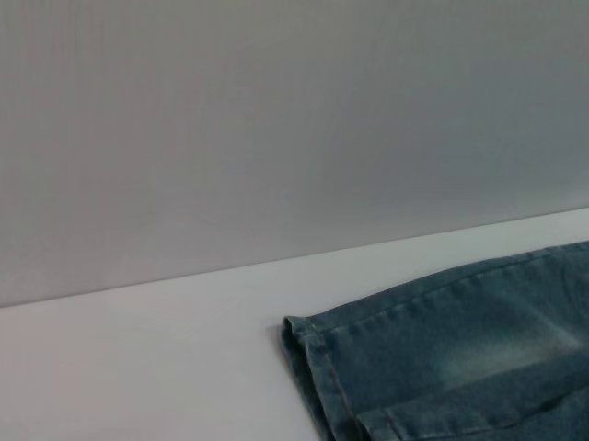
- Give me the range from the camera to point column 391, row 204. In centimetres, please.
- About 41.5 centimetres from the camera.
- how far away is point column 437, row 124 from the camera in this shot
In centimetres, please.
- I'd estimate 37.2 centimetres.
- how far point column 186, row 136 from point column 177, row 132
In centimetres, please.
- 0.6 centimetres or so.
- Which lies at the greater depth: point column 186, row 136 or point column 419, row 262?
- Point column 419, row 262, by depth.
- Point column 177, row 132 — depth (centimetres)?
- Estimated at 29.8 centimetres.
